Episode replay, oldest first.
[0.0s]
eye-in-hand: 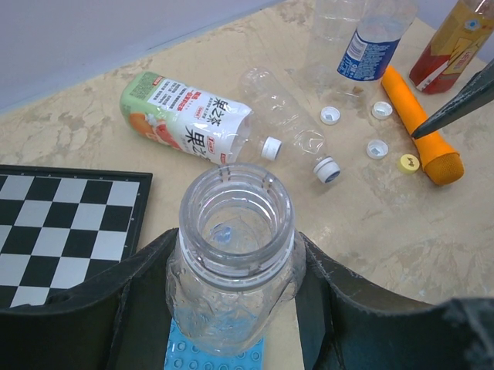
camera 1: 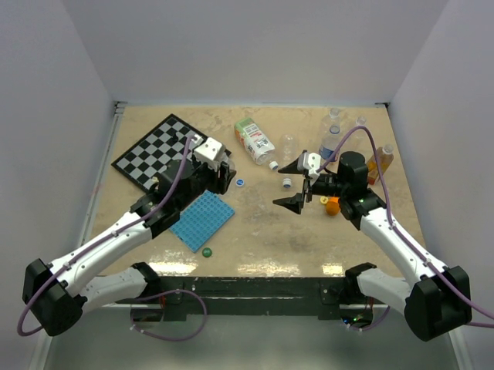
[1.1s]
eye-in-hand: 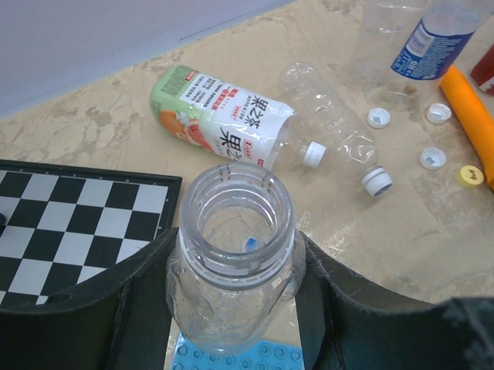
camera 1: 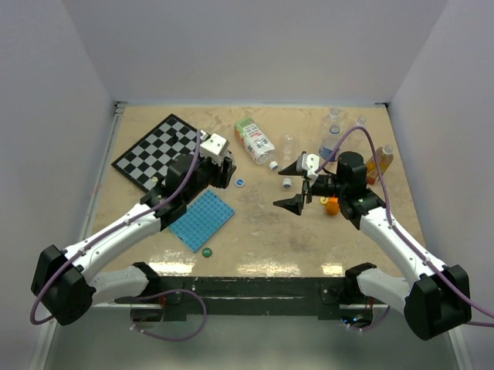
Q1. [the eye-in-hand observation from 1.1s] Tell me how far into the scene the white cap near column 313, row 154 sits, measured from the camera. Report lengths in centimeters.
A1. About 35.9 cm from the camera.

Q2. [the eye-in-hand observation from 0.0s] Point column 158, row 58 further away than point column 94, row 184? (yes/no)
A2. Yes

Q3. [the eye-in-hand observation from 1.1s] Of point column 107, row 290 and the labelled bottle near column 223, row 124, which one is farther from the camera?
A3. the labelled bottle near column 223, row 124

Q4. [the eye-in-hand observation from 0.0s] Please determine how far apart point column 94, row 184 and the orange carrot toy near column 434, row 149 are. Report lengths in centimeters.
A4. Close to 47.2 cm.

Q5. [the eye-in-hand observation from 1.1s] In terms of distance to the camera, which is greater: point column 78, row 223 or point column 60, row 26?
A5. Point column 60, row 26 is farther.

